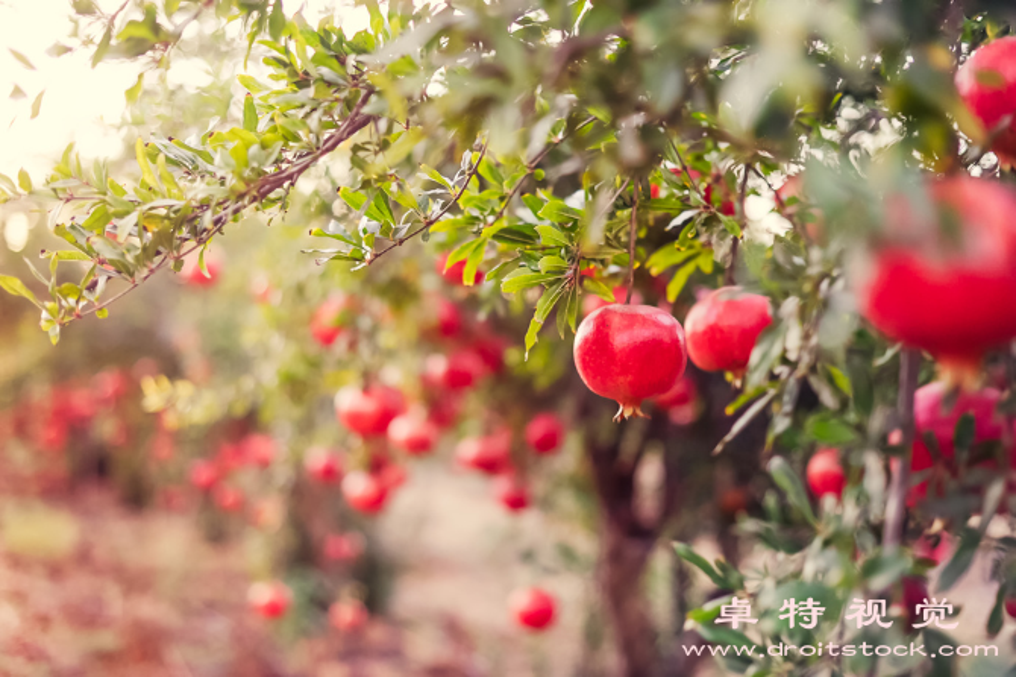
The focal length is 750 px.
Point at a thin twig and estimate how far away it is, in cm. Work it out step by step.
Location: (250, 199)
Endpoints: (65, 324), (372, 93)
Apparent span = sqrt((372 - 65)^2 + (324 - 93)^2) = 384 px
Physical span: about 28.5 cm
Distance from the camera = focal length * physical span / apparent span = 750 * 28.5 / 384 = 55.7 cm
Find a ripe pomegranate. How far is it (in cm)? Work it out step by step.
Location: (630, 354)
Endpoints: (575, 355), (686, 352)
Apparent span = sqrt((686 - 575)^2 + (355 - 352)^2) = 111 px
Physical span: about 8.8 cm
Distance from the camera = focal length * physical span / apparent span = 750 * 8.8 / 111 = 59.5 cm
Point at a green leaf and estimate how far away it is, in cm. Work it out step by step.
Location: (960, 559)
Endpoints: (940, 591), (977, 530)
Apparent span = sqrt((977 - 940)^2 + (591 - 530)^2) = 71 px
Physical span: about 4.7 cm
Distance from the camera = focal length * physical span / apparent span = 750 * 4.7 / 71 = 49.6 cm
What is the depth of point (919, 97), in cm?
29.3
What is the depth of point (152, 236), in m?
0.548
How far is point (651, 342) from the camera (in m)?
0.583
